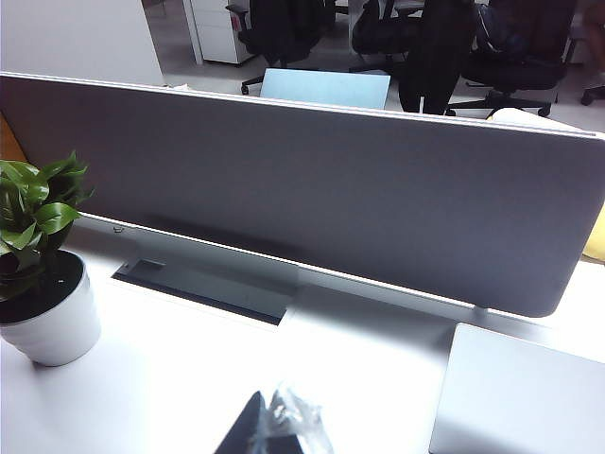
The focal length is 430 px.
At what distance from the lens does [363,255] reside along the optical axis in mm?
757

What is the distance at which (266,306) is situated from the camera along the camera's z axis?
2.570 feet

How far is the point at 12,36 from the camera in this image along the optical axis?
1235 mm

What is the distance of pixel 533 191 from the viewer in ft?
1.855

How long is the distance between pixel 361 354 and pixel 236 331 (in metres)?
0.217

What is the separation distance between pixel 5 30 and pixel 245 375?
1209 mm

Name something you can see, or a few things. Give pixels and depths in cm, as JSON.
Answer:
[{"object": "flat silver panel", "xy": [519, 398], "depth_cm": 47.7}]

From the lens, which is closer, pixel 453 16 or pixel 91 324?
pixel 91 324

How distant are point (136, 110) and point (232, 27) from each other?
9.601 ft

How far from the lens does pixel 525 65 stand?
2315mm

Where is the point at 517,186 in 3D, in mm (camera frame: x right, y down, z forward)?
(277, -51, 570)

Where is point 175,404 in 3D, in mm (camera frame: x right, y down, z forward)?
(-198, 267, 645)

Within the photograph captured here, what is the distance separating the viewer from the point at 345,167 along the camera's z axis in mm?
657

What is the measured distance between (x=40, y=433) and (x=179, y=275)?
1.111 feet

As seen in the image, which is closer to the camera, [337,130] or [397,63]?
[337,130]

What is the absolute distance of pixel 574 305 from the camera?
742 mm

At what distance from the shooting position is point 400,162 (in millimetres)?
615

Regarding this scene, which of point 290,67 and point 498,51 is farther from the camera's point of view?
point 290,67
